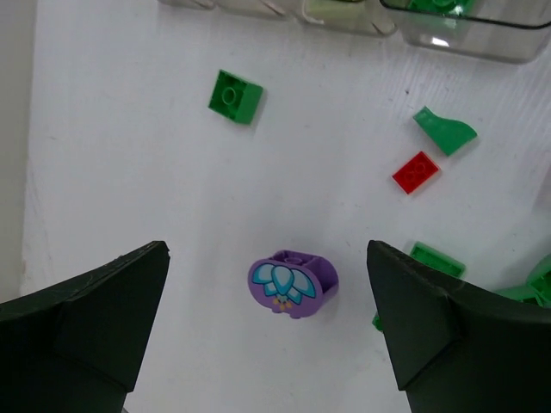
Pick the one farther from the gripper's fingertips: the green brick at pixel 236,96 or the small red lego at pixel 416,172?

the green brick

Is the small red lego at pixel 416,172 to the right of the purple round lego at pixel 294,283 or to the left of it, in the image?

right

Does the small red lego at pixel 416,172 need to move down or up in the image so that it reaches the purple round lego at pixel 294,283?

down

